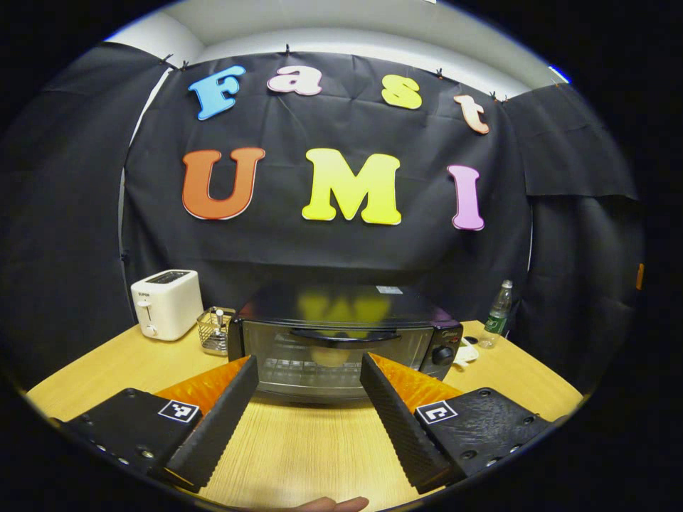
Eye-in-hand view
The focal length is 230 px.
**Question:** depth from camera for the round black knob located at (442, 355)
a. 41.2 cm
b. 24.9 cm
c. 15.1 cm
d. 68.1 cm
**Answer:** b

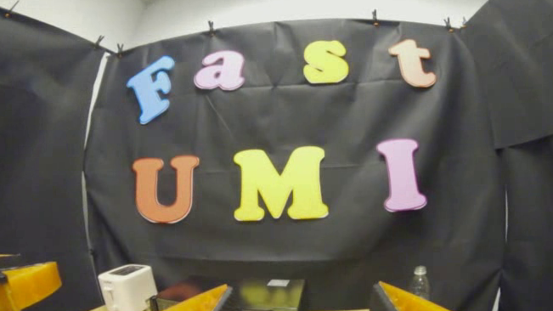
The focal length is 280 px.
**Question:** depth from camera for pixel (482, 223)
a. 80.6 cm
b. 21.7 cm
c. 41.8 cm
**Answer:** a

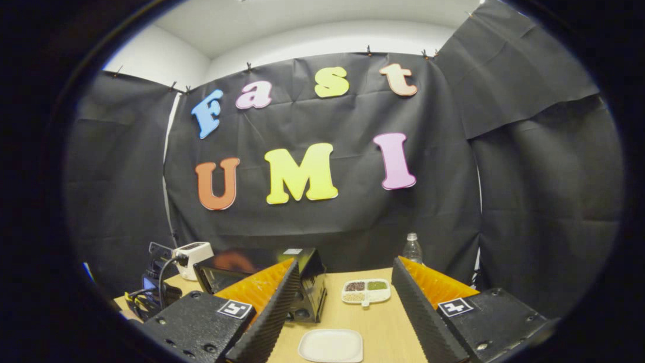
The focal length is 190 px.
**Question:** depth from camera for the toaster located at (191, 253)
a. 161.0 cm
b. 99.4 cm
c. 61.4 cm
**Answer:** c

